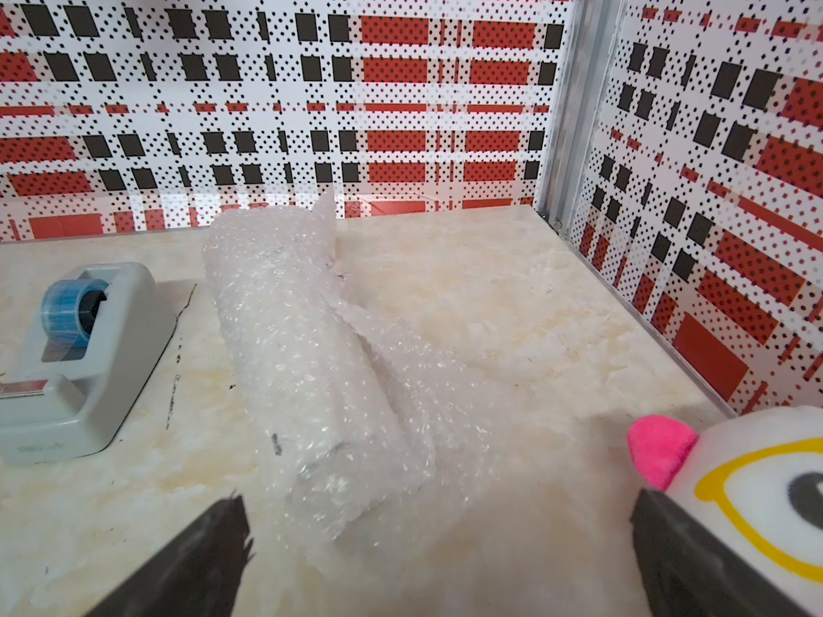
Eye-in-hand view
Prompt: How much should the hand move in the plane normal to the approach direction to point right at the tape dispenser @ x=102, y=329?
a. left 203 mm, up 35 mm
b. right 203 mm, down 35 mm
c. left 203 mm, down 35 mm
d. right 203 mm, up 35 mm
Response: c.

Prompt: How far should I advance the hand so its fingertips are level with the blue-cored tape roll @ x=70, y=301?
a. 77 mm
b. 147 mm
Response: b.

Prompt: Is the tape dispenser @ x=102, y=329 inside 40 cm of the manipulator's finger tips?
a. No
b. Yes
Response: b.

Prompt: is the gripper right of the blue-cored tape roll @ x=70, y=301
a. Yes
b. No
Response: a.

